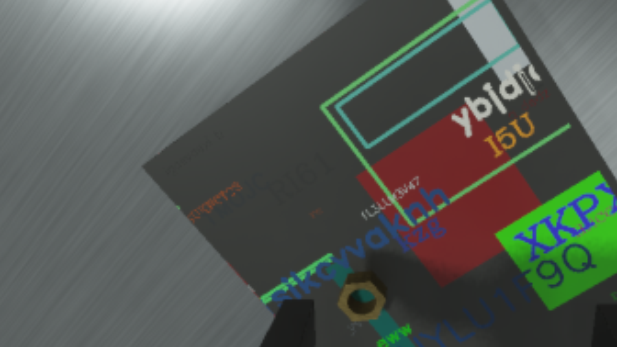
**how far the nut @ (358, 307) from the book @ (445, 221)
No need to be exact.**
Looks like 0.05 meters.

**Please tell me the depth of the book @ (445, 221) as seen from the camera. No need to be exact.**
The depth is 0.21 meters.

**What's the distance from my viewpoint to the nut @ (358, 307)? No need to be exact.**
Roughly 0.23 meters from the viewpoint.

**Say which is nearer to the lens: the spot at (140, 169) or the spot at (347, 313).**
the spot at (347, 313)

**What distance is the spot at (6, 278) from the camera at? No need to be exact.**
It's roughly 0.30 meters from the lens.

